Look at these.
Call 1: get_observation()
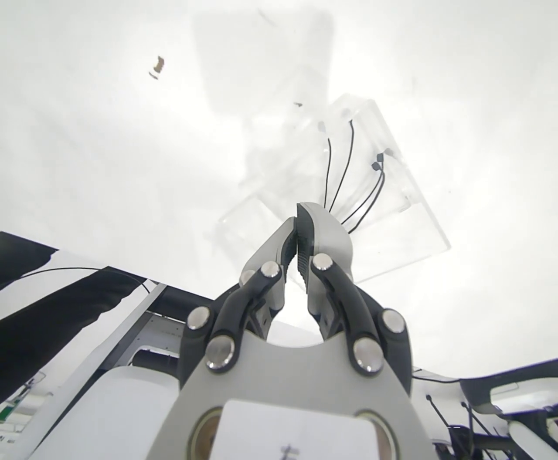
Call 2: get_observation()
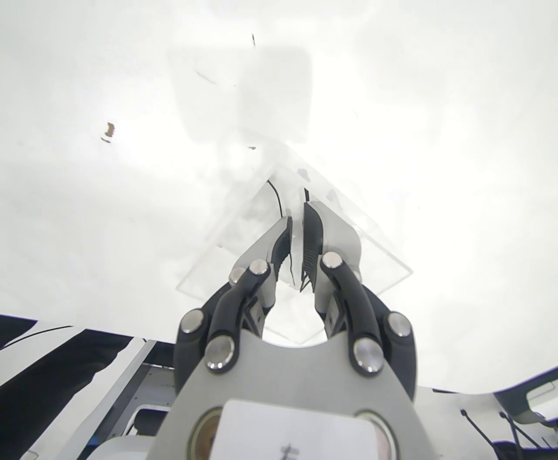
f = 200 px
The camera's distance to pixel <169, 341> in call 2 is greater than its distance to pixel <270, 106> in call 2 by 10.7 cm.
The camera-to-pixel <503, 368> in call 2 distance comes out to 25.2 cm.
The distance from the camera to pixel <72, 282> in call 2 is 16.2 cm.
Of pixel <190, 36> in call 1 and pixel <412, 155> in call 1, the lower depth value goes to pixel <190, 36> in call 1.
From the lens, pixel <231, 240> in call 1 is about 17.4 cm away.
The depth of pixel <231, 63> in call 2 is 9.2 cm.
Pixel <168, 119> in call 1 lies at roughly 11.8 cm from the camera.
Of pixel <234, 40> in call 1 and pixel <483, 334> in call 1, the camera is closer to pixel <234, 40> in call 1.
